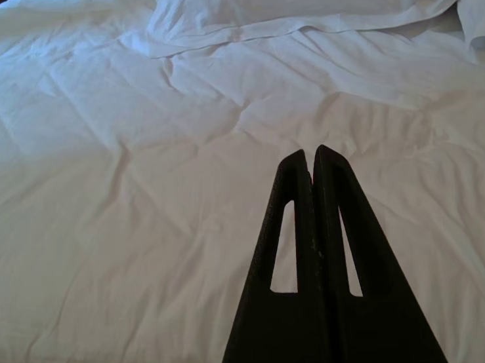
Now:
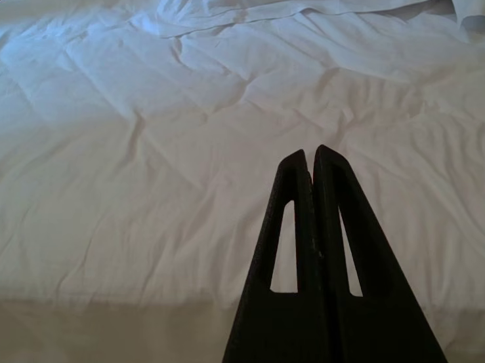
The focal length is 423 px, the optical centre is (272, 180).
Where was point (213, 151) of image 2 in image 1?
[204, 189]
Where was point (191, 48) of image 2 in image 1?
[182, 69]
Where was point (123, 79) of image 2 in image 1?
[108, 105]
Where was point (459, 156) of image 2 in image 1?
[472, 195]
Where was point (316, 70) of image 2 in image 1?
[315, 95]
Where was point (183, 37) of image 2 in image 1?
[174, 58]
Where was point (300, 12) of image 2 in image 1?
[298, 30]
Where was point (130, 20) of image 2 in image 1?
[119, 39]
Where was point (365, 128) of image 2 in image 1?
[369, 163]
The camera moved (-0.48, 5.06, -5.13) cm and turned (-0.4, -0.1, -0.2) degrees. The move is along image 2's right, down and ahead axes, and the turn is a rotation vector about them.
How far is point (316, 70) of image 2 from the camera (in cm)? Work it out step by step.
Same point in image 1: (315, 95)
Lens distortion: small
With the camera's turn undone = (315, 95) rotated by (0.4, 0.1, 0.2) degrees = (316, 92)
Parallax in y = 92 - 70 = 22 px
Pixels from centre = 92 - 180 = -88 px
Depth = (focal length * move down - pixels from centre * move ahead) / parallax = (423 * 5.06 - (-88) * (-5.13)) / 22 = (2140.38 - 451.44) / 22 = 1688.94 / 22 = 76.8 cm
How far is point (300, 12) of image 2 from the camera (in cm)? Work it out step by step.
Same point in image 1: (298, 30)
Lens distortion: small
With the camera's turn undone = (298, 30) rotated by (0.4, 0.1, 0.2) degrees = (299, 27)
Parallax in y = 27 - 12 = 15 px
Pixels from centre = 27 - 180 = -153 px
Depth = (focal length * move down - pixels from centre * move ahead) / parallax = (423 * 5.06 - (-153) * (-5.13)) / 15 = (2140.38 - 784.89) / 15 = 1355.49 / 15 = 90.4 cm
